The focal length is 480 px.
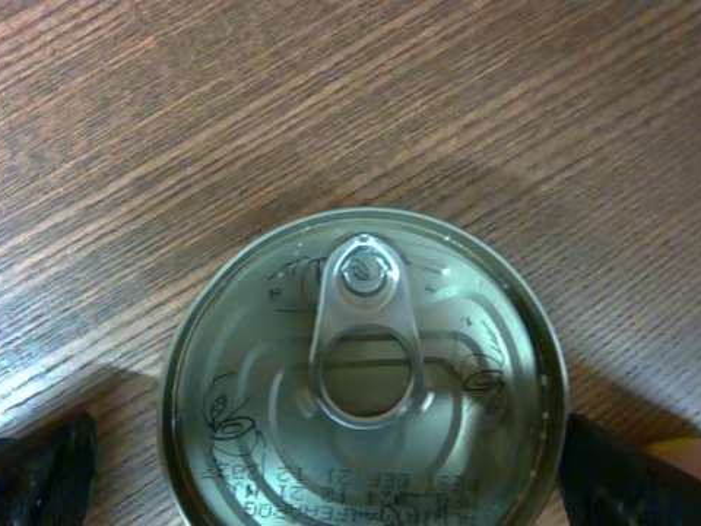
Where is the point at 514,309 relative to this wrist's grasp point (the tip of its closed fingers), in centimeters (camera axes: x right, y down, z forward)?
(3.8, -2.5, 0.2)

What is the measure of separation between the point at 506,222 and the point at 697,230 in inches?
2.19

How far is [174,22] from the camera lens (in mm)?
117

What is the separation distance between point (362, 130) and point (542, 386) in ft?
0.241

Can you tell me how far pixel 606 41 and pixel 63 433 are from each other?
0.160 m

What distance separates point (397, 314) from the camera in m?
0.095

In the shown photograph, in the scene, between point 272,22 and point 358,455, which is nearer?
point 358,455

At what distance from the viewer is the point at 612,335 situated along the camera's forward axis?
0.432 ft

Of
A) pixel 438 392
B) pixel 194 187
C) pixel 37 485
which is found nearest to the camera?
pixel 37 485

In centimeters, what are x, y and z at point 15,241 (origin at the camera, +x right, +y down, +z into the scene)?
(-8.2, -0.5, 11.1)

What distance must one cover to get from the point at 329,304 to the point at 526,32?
0.309ft

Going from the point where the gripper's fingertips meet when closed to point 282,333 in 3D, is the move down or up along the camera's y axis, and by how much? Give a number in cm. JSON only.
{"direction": "up", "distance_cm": 2.0}

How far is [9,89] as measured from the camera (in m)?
0.111

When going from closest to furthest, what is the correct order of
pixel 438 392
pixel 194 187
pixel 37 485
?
pixel 37 485 < pixel 438 392 < pixel 194 187

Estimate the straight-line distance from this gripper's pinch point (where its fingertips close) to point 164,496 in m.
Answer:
0.052

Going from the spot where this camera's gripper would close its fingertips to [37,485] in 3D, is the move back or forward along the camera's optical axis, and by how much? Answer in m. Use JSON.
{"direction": "back", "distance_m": 0.021}

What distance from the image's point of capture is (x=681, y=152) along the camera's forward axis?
0.443ft

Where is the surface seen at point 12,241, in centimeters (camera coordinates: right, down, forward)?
(-8.2, -0.5, 11.1)

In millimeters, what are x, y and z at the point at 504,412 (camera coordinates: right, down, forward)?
(30, 30, 95)

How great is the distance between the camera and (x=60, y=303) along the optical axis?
0.367 feet

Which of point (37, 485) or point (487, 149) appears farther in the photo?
point (487, 149)

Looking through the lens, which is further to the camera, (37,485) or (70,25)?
(70,25)

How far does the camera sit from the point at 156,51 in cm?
11.6

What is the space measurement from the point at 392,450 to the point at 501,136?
3.35 inches

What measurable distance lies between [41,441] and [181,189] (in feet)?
0.209

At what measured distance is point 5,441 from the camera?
11.0cm

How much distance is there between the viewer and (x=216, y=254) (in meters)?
0.117
